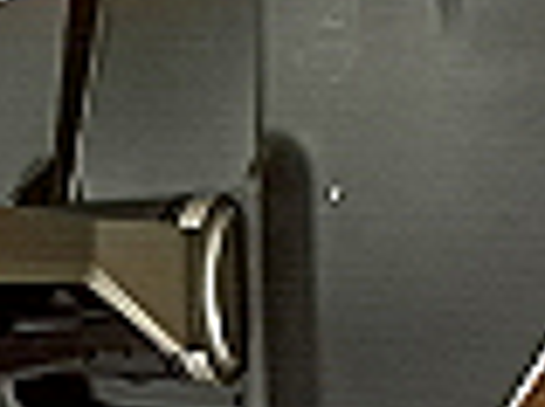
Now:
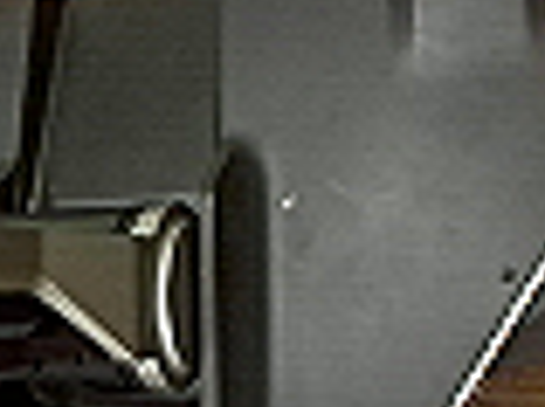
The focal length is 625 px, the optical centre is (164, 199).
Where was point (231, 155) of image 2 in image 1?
[274, 147]
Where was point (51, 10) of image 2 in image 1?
[86, 4]
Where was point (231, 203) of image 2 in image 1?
[277, 195]
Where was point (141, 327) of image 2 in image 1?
[190, 320]
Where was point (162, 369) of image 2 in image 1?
[210, 362]
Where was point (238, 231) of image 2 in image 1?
[283, 223]
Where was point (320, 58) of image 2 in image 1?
[367, 46]
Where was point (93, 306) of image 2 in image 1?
[143, 298]
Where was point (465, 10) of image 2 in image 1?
out of view
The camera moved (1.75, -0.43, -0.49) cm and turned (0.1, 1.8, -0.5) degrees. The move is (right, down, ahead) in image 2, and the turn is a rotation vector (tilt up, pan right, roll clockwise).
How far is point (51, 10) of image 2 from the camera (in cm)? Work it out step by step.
Match in image 1: (86, 4)
Lens distortion: small
Corrected for the turn = (86, 4) rotated by (-0.1, -1.8, 0.5) degrees = (68, 4)
Parallax in x = 68 − 51 = 17 px
Pixels from centre = 68 − 164 = -96 px
Depth = (focal length × move right − pixels from centre × move ahead) / parallax = (625 × 1.75 − (-96) × (-0.49)) / 17 = (1093.75 − 47.04) / 17 = 1046.71 / 17 = 61.6 cm
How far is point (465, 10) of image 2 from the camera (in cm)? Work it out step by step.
Match in image 1: out of view, so can't triangulate
Depth by eye ≈ 41.8 cm
